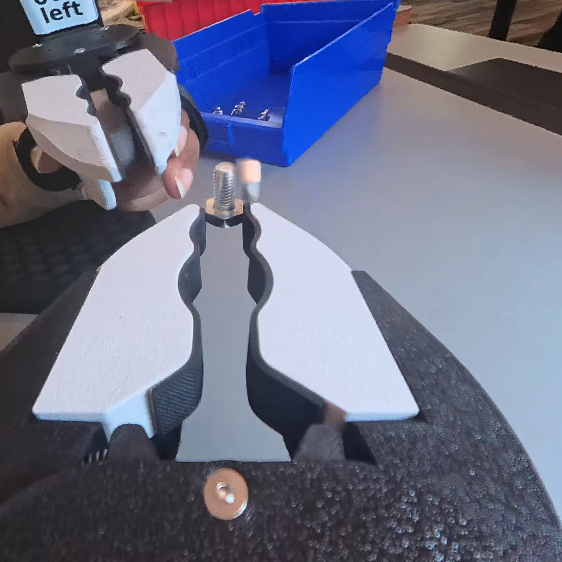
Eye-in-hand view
**Question:** What's the distance to point (205, 9) from the camera position? Give it in centimeters. Digits only.
**Answer:** 63.4

**Question:** Need depth of point (293, 245) from the camera. Give it in centimeters. Digits only.
**Answer:** 10.6

**Question:** Range to point (510, 399)? Give it in centimeters. Digits only.
**Answer:** 21.2

**Question:** How much more remote from the camera is point (231, 443) than point (421, 328)? Give it in centimeters. Digits only.
**Answer:** 11.1

**Question:** Between point (364, 142) and point (53, 81), which is further from where the shot was taken?
**Answer:** point (364, 142)

